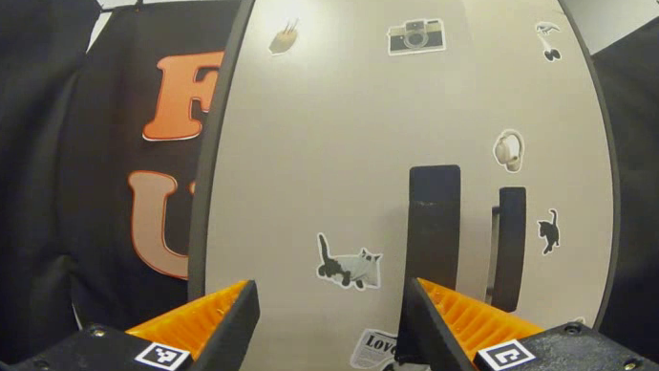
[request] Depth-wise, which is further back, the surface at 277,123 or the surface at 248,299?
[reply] The surface at 277,123 is further.
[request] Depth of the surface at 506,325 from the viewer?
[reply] Roughly 0.093 meters from the viewpoint.
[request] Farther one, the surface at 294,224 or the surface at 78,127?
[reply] The surface at 78,127 is the farther one.
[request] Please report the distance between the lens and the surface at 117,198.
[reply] Roughly 0.695 meters from the viewpoint.
